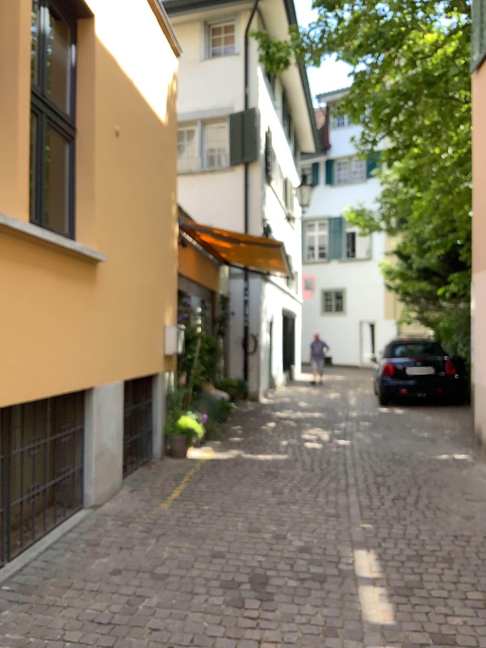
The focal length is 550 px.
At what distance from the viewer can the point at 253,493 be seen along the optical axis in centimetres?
489

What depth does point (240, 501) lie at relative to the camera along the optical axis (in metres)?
4.66

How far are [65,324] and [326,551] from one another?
240cm

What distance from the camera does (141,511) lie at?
14.2 feet

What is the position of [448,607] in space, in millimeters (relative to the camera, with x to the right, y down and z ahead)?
(1091, 1526, 2914)

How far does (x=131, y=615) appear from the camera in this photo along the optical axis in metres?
2.77

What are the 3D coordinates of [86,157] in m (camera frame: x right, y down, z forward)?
(-1.31, -1.37, 4.53)

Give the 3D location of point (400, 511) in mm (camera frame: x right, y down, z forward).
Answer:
(1267, 1538, 4430)

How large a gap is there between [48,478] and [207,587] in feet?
5.02

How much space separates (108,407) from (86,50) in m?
3.00

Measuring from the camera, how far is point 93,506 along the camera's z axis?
14.5 ft

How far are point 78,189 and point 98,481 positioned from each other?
2.42 metres

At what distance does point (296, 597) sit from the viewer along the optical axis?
300 cm

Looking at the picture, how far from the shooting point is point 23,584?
308cm

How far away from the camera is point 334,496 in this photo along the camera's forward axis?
4.85 metres

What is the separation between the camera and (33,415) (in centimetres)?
362
